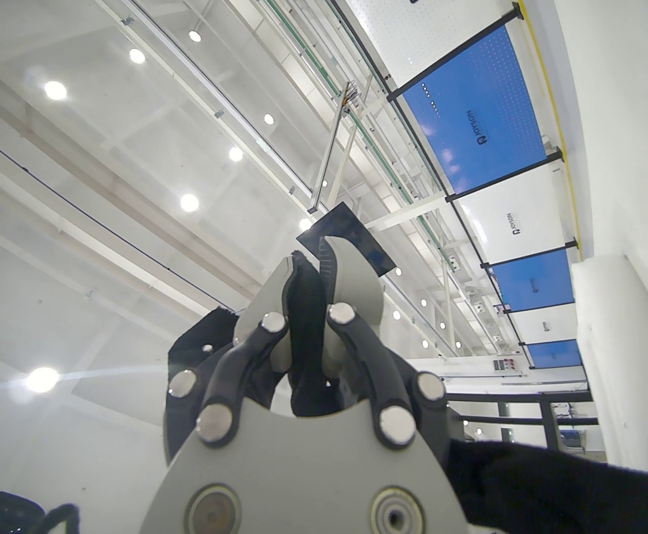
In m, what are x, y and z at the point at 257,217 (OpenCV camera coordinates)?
(-0.854, -0.684, 3.883)

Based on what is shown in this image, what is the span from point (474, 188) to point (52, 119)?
462.8 centimetres

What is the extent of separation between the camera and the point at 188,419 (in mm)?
66

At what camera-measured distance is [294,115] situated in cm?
459.1

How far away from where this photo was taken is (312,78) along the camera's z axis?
13.536 ft

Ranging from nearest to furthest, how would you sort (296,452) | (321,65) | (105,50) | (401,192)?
(296,452)
(105,50)
(321,65)
(401,192)

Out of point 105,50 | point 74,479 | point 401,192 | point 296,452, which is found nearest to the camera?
point 296,452

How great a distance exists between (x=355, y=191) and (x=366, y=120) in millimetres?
1341

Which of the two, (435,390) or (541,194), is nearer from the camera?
(435,390)

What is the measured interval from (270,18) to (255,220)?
3402 mm

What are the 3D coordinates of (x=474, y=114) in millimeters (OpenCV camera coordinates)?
(1640, -1472, 2297)

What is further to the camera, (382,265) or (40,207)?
(382,265)

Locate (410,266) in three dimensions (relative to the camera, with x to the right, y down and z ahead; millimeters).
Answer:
(2338, 129, 5671)

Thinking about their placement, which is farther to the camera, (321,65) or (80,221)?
(321,65)

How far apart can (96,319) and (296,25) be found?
519.7 centimetres

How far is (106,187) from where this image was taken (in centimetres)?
255.7

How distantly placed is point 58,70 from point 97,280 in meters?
2.394

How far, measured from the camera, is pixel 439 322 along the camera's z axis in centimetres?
619.2

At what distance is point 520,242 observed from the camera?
313.5cm

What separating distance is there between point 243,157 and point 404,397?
4.309 meters

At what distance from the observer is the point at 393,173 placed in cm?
451.1

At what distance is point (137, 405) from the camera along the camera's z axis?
2.692 metres

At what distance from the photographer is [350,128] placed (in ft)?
14.563
